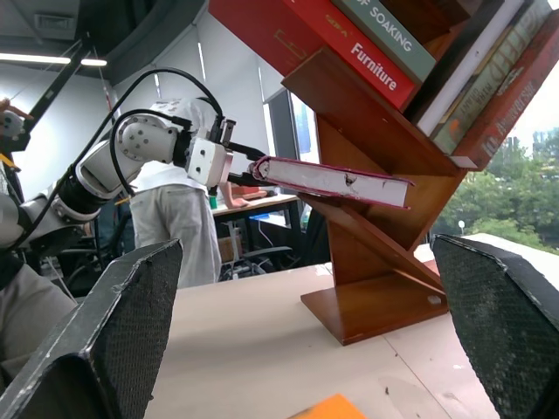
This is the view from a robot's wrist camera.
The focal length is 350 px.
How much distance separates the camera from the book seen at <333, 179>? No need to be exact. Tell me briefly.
The book seen at <333, 179> sits 40 centimeters from the camera.
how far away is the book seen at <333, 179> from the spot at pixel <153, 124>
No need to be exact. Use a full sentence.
The estimated distance from the book seen at <333, 179> to the spot at pixel <153, 124> is 23 centimeters.
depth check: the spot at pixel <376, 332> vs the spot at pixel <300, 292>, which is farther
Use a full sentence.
Of the spot at pixel <376, 332> and the spot at pixel <300, 292>, the camera is farther from the spot at pixel <300, 292>.
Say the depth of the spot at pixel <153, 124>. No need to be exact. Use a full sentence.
From the lens, the spot at pixel <153, 124> is about 43 centimeters away.
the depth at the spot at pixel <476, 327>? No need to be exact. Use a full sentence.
The z-distance from the camera to the spot at pixel <476, 327> is 8 centimeters.
